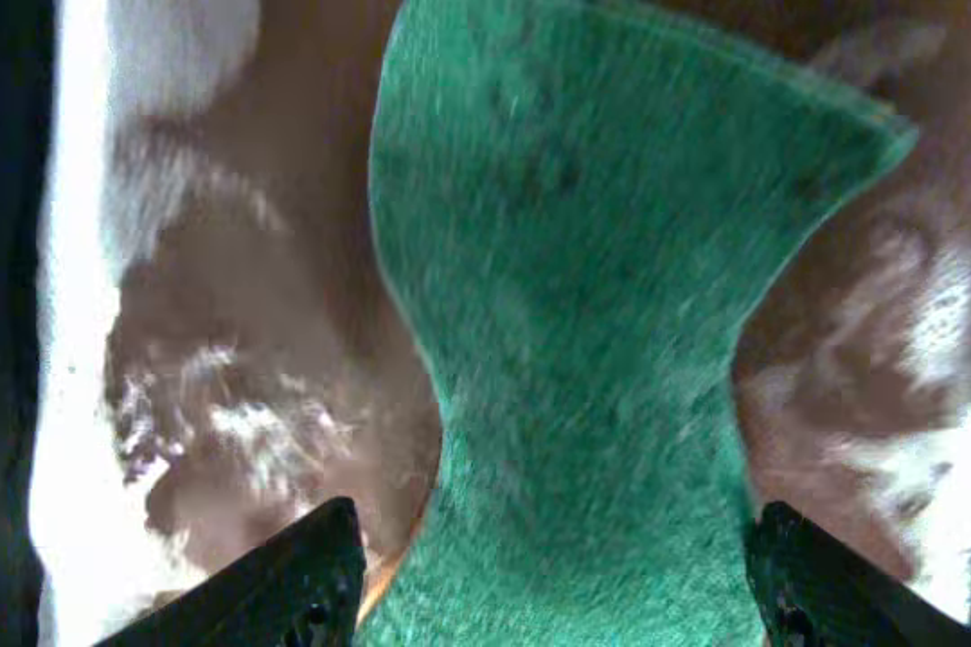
Q1. Is the robot's tool lined up with the green sponge near column 581, row 342, allowing 5.1 cm of error?
A1. Yes.

Q2. how far is the green sponge near column 581, row 342 in front of gripper along the direction its pointing
[cm] Tell me briefly.
A2. Close to 1.7 cm.

